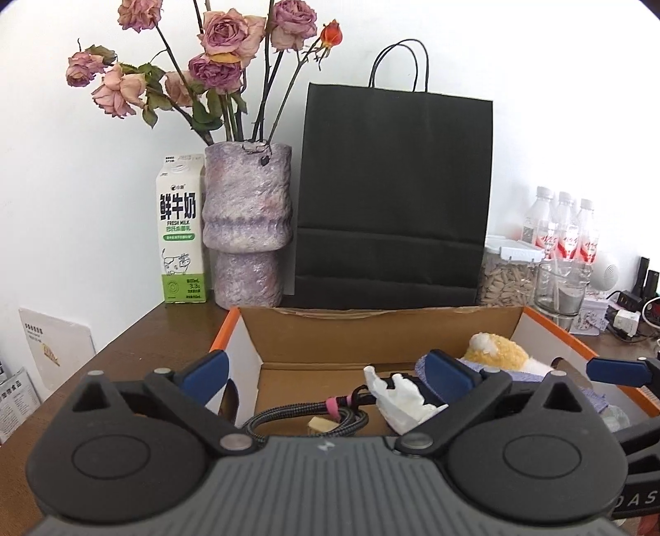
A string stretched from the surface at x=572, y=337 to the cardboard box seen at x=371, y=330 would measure 21.4 centimeters.
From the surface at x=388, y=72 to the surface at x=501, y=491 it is 54.1 centimeters.
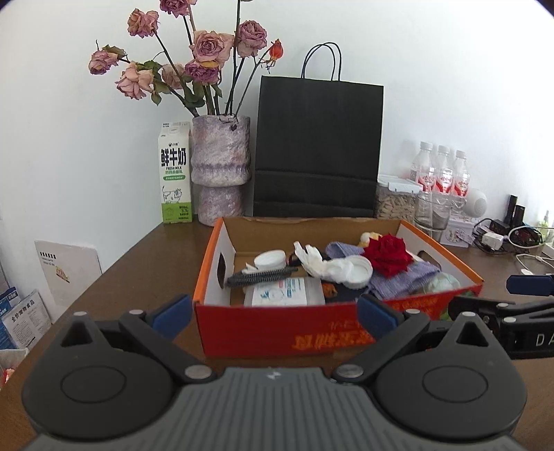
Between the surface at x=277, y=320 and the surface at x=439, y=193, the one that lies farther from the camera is the surface at x=439, y=193.
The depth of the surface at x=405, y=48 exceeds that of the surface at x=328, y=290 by 20.1 centimeters.
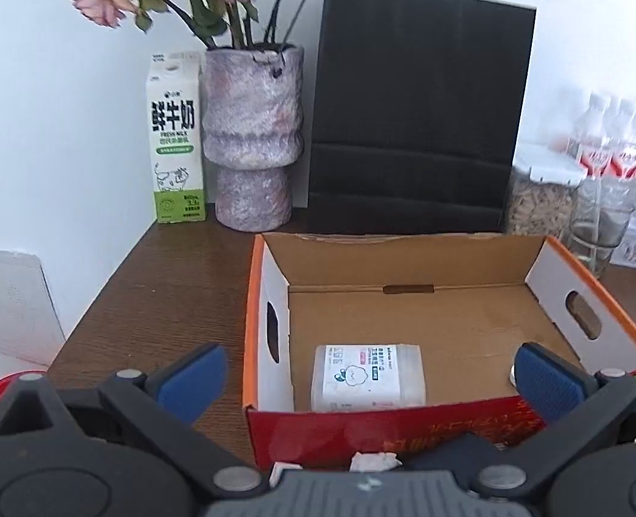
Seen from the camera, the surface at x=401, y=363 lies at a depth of 33.8 centimeters.
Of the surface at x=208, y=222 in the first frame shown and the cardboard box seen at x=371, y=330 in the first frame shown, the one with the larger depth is the surface at x=208, y=222 in the first frame shown.
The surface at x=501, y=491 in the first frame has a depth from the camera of 3.9 centimeters.
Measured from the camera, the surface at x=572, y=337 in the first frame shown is 23.1 centimeters away.
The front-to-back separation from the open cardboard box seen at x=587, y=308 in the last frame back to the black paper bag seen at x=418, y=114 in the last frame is 9.5 centimeters.
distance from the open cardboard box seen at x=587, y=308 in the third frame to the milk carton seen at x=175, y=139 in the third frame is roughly 54.2 centimeters
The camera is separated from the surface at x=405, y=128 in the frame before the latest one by 56.0 centimeters.
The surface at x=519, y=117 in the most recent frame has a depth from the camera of 48.7 centimeters.
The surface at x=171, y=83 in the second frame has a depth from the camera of 46.8 centimeters.
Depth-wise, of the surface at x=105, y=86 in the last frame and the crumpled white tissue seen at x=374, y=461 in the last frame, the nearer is the crumpled white tissue seen at x=374, y=461 in the last frame.
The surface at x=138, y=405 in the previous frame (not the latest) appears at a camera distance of 4.1 centimeters.
